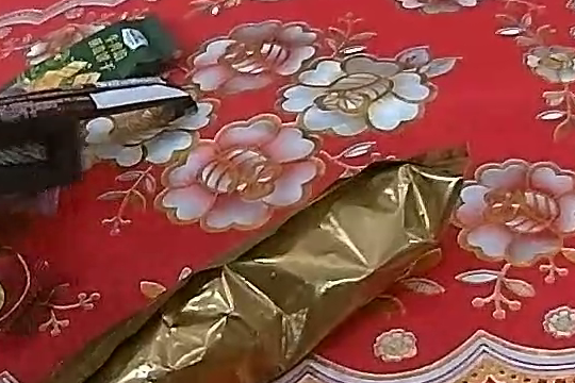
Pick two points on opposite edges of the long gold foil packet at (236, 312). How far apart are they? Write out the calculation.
True span ~ 3.7 cm
Edge pixels: (209, 268), (277, 377)
Apparent span = sqrt((277 - 209)**2 + (377 - 268)**2) = 128 px
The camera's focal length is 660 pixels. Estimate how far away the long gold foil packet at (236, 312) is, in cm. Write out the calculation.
Distance from the camera = focal length * true span / apparent span = 660 * 3.7 / 128 = 19.1 cm
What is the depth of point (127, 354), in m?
0.171
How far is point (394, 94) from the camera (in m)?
0.252
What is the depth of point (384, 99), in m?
0.252
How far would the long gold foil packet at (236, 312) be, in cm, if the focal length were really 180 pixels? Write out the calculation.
Distance from the camera = focal length * true span / apparent span = 180 * 3.7 / 128 = 5.2 cm
